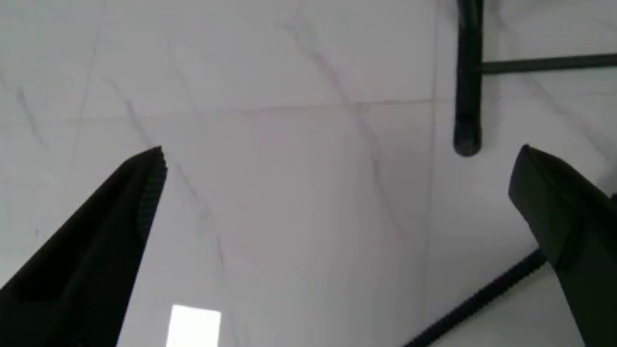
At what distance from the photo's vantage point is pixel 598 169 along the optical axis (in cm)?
62.0

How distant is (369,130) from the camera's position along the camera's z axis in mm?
754

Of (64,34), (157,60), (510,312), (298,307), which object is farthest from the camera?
(64,34)

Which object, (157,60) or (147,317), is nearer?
(147,317)

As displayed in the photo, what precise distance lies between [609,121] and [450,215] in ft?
0.825

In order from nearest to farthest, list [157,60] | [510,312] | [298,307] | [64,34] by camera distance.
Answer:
[510,312], [298,307], [157,60], [64,34]

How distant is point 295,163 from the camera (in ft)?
2.586

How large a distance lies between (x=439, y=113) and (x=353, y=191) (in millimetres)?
183

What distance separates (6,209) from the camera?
40.10 inches

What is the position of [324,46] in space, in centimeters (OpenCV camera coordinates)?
(2.9, -23.0, 82.3)

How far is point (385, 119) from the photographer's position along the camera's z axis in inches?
29.43

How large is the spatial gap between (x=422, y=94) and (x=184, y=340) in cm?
58.4

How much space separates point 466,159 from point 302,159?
269 mm

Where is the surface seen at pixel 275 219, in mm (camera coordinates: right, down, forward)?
(-57, 79, 778)

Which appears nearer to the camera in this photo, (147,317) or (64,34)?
(147,317)

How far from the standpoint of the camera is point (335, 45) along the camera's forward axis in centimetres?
81.6

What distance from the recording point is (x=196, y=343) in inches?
30.77

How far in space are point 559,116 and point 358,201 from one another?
1.047 feet

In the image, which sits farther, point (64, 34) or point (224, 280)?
point (64, 34)

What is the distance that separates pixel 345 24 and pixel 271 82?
17.1cm

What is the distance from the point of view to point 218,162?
2.776ft

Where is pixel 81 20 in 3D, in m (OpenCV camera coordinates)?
(-0.552, -0.373, 1.087)

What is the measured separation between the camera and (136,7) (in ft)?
3.389
